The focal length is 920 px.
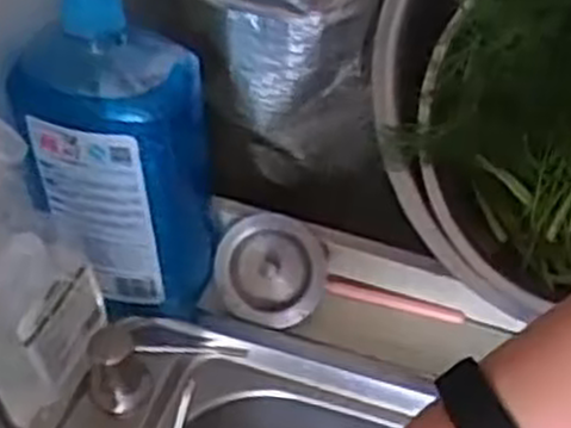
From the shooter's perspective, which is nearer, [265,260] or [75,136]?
[75,136]

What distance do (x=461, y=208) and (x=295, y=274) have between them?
5.37 inches

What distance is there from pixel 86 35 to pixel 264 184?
0.735ft

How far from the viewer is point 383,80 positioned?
2.342ft

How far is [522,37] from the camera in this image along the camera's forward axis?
57.7cm

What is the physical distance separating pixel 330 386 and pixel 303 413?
30 millimetres

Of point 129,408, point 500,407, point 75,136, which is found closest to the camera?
point 500,407

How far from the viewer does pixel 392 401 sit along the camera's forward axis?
0.667 meters

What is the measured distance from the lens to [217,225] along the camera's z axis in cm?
72.0

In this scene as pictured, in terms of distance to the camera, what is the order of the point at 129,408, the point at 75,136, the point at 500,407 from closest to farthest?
the point at 500,407 < the point at 75,136 < the point at 129,408

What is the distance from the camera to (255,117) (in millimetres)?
691

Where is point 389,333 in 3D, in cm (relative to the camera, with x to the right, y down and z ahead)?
(7.9, 9.1, 69.5)

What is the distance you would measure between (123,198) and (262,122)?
5.30 inches

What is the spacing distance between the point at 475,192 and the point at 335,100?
0.126m

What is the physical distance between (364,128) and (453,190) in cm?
8.4

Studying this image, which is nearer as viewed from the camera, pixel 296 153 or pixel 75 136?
pixel 75 136

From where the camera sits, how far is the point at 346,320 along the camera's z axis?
0.699 metres

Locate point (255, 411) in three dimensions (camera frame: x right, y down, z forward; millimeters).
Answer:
(-22, 149, 693)

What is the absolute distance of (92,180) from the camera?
60.2 centimetres

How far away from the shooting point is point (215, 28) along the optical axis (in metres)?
0.658

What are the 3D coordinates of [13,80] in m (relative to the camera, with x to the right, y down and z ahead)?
(-0.161, -0.079, 0.587)

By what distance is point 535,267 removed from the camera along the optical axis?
688 millimetres

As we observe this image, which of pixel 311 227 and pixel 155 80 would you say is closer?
pixel 155 80
